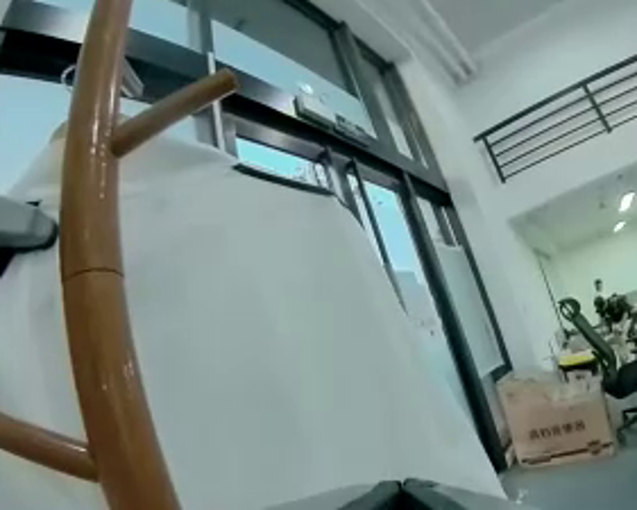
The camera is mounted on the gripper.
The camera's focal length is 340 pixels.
camera range to point <368, 3> = 3.3 m
deeper of point <629, 459> and point <613, 377> = point <613, 377>
depth order point <465, 241> vs point <604, 250> - farther = point <604, 250>
viewer distance to point <422, 284> = 2.3 m
